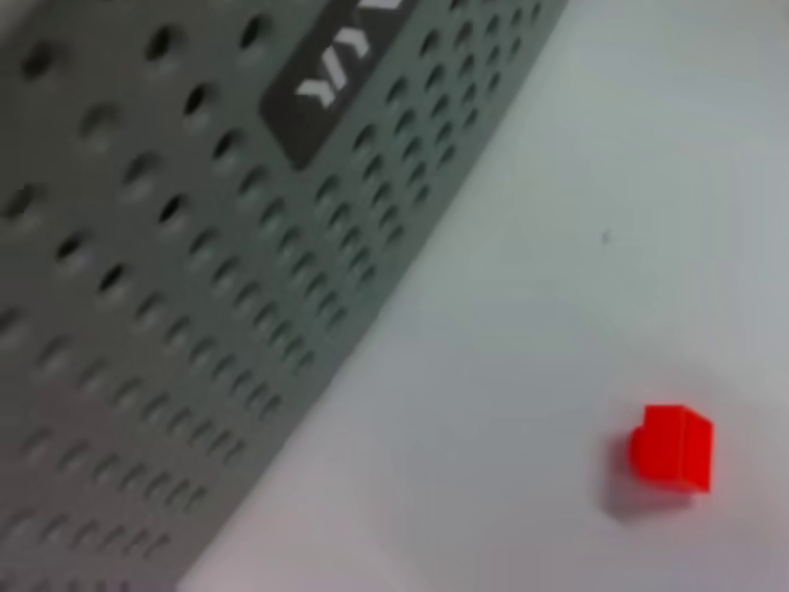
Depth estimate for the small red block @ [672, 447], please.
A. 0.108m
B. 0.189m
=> B. 0.189m
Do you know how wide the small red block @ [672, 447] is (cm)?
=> 1.8cm.
